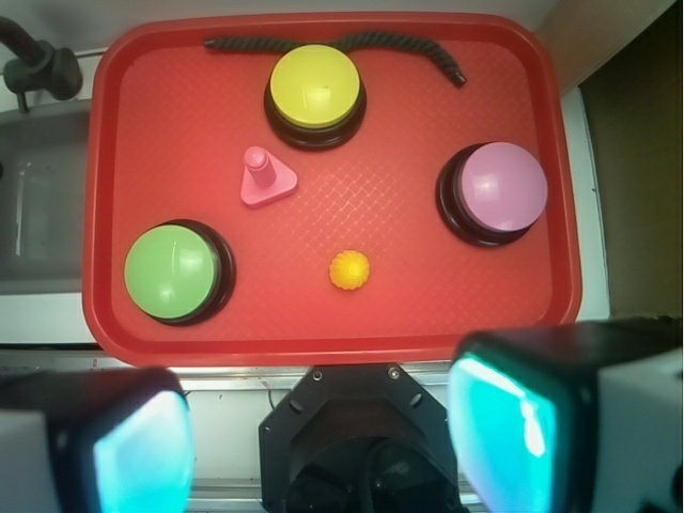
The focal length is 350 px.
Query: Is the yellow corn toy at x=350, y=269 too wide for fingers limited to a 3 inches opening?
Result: No
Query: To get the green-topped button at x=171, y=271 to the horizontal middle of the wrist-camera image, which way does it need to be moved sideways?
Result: Right
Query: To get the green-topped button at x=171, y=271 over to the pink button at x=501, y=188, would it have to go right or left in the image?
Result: Right
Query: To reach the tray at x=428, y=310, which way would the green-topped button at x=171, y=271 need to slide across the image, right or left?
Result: Right
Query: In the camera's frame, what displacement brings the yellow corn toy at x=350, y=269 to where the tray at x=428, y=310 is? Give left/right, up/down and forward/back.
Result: Right 2.7 inches, then down 1.4 inches, then forward 0.9 inches
